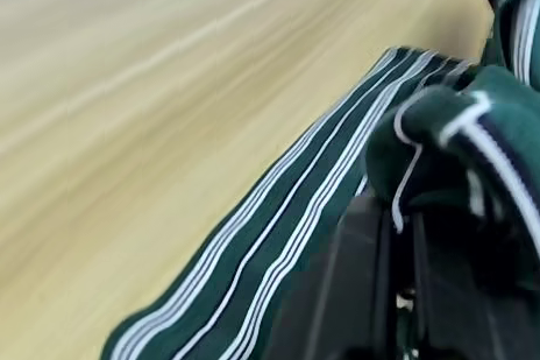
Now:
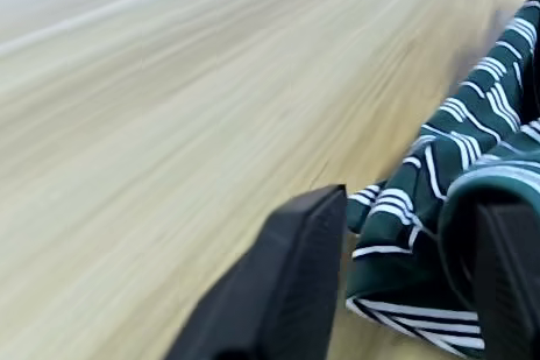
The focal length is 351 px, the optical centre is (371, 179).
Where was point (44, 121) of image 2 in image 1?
[161, 154]
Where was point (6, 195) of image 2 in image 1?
[150, 209]
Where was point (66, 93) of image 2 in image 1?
[170, 131]
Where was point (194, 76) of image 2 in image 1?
[258, 107]
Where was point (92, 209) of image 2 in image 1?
[211, 214]
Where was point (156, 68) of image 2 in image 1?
[229, 104]
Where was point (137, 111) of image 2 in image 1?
[224, 140]
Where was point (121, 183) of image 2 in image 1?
[226, 195]
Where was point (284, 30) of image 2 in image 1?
[320, 59]
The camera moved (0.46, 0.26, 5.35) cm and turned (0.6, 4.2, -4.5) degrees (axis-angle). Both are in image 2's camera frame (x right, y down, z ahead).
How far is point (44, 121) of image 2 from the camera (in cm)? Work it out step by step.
In image 1: (161, 154)
Lens distortion: small
Without the rotation = (161, 154) rotated by (-0.6, -4.2, 4.5) degrees = (127, 138)
Shift in x = 127 - 44 = 83 px
Pixels from centre = 127 - 371 = -244 px
Depth = (focal length * move right - pixels from centre * move ahead) / shift = (351 * 0.46 - (-244) * 5.35) / 83 = (161.46 - (-1305.4)) / 83 = 1466.86 / 83 = 17.7 cm
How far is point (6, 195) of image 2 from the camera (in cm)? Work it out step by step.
In image 1: (150, 209)
Lens distortion: small
Without the rotation = (150, 209) rotated by (-0.6, -4.2, 4.5) degrees = (110, 195)
Shift in x = 110 - 6 = 104 px
Pixels from centre = 110 - 371 = -261 px
Depth = (focal length * move right - pixels from centre * move ahead) / shift = (351 * 0.46 - (-261) * 5.35) / 104 = (161.46 - (-1396.35)) / 104 = 1557.81 / 104 = 15.0 cm
